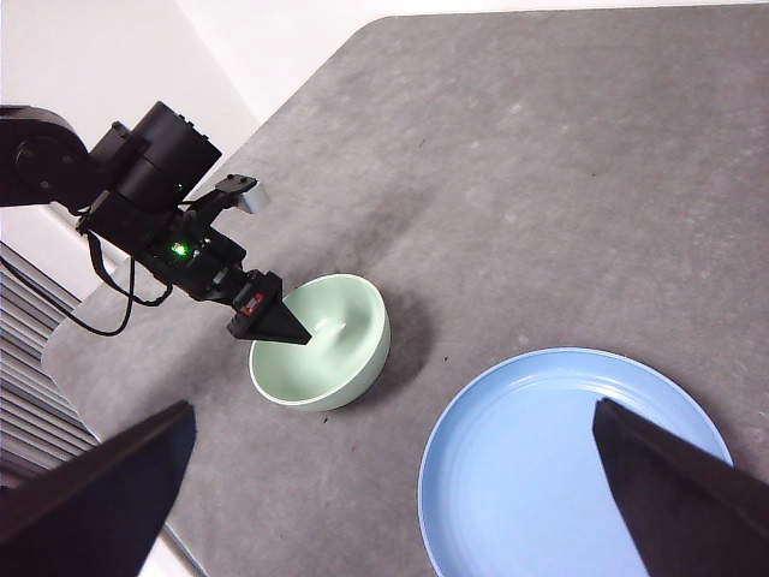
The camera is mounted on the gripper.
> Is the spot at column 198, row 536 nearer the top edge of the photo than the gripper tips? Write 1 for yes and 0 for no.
0.
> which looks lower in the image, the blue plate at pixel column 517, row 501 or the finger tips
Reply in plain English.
In the image, the blue plate at pixel column 517, row 501 appears lower than the finger tips.
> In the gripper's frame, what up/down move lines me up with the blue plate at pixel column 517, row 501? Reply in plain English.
The up/down offset of the blue plate at pixel column 517, row 501 from the tool axis, in gripper coordinates, is 20.5 centimeters down.
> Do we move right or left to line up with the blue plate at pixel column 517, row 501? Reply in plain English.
To grasp the blue plate at pixel column 517, row 501, the jaws have to slide right.
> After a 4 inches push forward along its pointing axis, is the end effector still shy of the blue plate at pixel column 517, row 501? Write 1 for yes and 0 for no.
1
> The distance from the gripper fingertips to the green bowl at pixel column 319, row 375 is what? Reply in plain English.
The green bowl at pixel column 319, row 375 lies roughly 40.9 centimeters from the fingertips.
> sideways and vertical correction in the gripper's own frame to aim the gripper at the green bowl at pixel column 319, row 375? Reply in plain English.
The alignment correction needed for the green bowl at pixel column 319, row 375 in the end effector's frame is 7.3 centimeters left and 19.7 centimeters down.
